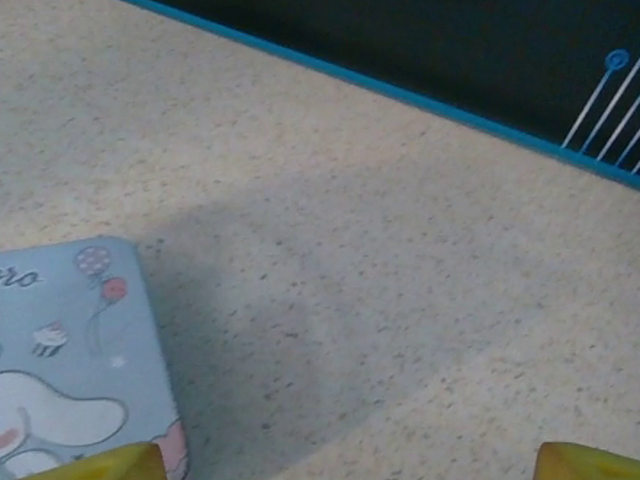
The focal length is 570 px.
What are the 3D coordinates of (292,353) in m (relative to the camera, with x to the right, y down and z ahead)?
(-0.016, 0.068, 0.338)

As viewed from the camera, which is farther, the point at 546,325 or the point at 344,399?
the point at 546,325

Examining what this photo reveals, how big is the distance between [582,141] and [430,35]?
18.2 cm

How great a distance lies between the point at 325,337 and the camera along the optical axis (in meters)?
0.349

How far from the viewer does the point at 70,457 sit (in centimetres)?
20.7

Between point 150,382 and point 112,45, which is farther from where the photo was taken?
point 112,45

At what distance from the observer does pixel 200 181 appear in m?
0.419

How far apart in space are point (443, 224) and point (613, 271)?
14.0 centimetres

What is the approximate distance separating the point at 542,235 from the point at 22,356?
1.224 feet

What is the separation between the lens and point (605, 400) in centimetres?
35.3

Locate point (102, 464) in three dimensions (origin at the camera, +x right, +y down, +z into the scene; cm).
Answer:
(-3.2, 3.3, 8.2)

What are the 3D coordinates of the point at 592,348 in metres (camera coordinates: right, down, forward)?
(0.188, 0.075, 0.380)

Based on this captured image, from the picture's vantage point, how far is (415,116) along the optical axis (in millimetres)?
526

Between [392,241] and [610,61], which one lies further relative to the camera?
[610,61]

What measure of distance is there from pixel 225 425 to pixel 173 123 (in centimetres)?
25.5

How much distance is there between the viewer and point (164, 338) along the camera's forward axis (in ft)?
1.081

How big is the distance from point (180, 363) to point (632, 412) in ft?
0.929

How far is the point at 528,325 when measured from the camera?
38.4cm

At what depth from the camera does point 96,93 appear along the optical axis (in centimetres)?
46.6

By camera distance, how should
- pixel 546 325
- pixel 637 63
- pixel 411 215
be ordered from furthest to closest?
pixel 637 63 → pixel 411 215 → pixel 546 325

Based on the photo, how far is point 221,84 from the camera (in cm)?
50.3

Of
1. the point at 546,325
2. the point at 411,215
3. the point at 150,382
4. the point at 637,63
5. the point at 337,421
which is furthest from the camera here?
the point at 637,63

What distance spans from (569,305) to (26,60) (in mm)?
470
